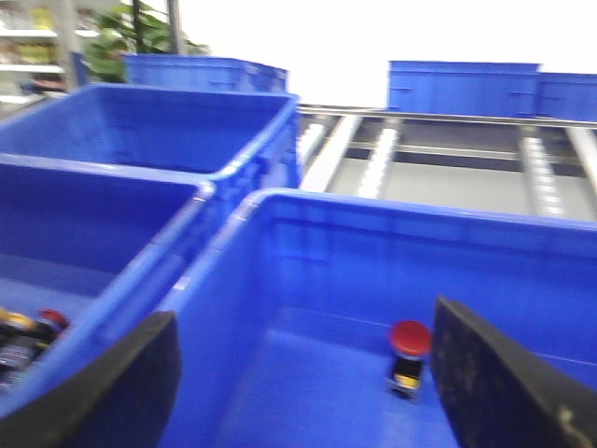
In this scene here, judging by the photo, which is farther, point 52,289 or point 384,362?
point 52,289

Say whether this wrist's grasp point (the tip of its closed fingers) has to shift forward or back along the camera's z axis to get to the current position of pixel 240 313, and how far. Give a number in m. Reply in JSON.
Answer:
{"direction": "forward", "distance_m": 0.337}

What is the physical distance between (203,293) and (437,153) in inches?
32.80

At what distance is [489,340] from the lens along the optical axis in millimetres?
91

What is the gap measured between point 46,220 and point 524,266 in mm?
578

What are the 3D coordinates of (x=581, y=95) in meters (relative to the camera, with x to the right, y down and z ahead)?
(0.991, -0.408, 1.605)

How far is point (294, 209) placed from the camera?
488mm

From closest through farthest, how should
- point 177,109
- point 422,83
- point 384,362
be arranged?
point 384,362 < point 177,109 < point 422,83

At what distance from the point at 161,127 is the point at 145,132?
4.1 cm

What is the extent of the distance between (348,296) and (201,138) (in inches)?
18.96

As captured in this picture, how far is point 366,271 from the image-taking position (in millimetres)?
499

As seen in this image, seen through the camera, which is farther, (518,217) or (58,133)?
(58,133)

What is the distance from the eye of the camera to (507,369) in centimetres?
8.1

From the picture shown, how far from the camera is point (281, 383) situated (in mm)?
475

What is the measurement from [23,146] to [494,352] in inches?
32.87

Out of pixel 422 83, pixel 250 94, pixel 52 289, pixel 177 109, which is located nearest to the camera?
pixel 52 289

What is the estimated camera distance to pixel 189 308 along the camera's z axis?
1.179ft

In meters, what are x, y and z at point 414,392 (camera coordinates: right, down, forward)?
(0.116, 0.175, 0.452)

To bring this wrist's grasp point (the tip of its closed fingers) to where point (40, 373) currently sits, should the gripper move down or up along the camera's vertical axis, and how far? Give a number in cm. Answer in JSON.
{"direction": "down", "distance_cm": 7.2}

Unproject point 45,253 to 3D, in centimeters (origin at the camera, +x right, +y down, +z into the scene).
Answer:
(-35.3, 5.6, 65.4)

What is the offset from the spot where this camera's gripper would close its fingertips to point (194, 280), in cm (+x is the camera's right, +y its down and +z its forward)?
(-8.5, 2.3, 25.8)

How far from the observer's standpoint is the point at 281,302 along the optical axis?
0.56 metres

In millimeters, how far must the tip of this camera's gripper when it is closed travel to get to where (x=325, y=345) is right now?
414

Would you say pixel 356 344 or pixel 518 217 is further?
pixel 356 344

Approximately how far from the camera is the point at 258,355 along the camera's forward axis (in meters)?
0.51

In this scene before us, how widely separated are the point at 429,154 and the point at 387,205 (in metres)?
0.67

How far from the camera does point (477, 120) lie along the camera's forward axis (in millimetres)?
1060
